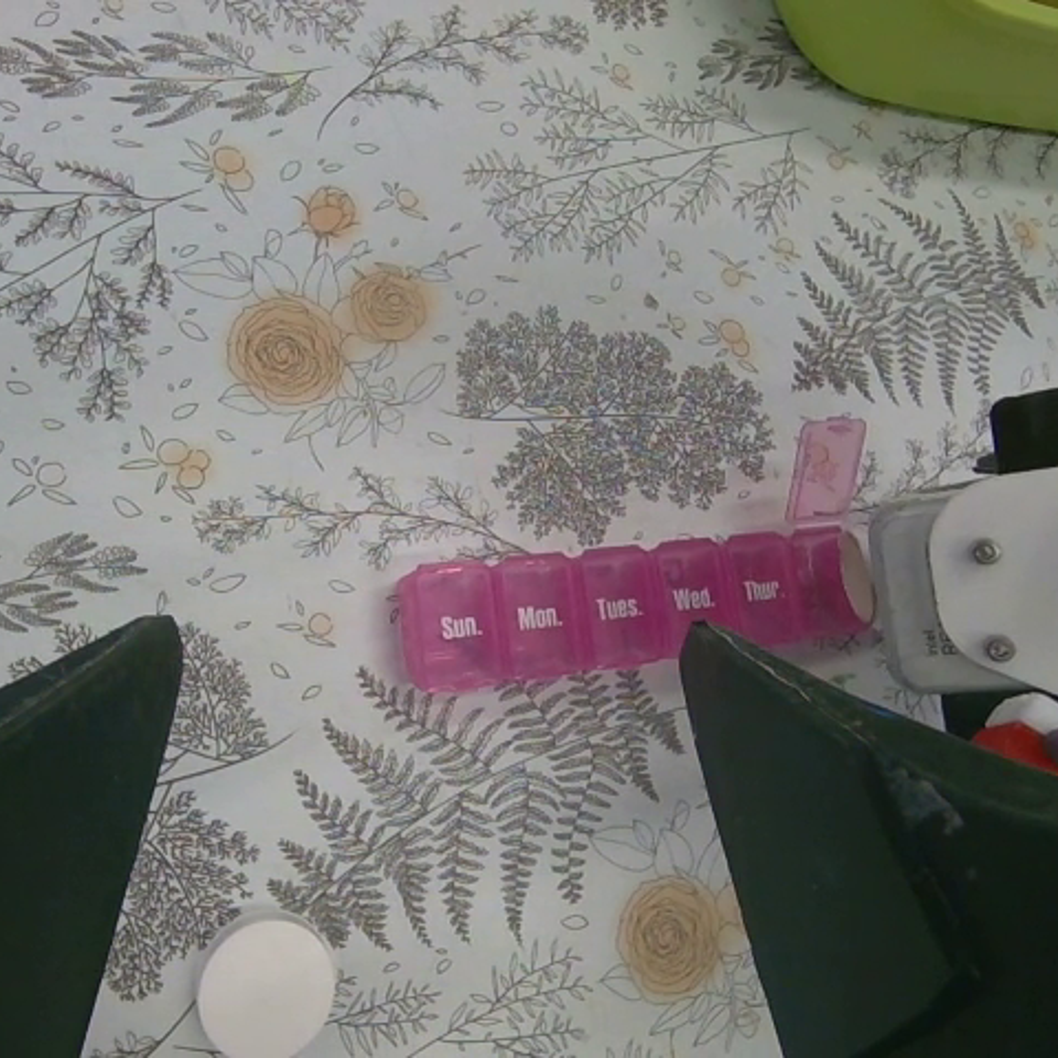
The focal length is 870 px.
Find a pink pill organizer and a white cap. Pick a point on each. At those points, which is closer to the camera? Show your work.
Pink pill organizer: at (611, 607), depth ≈ 28.3 cm
White cap: at (267, 981), depth ≈ 24.5 cm
Comparison: 24.5 < 28.3
Answer: white cap
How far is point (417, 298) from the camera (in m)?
0.309
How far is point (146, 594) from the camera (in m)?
0.264
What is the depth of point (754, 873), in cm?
11.6
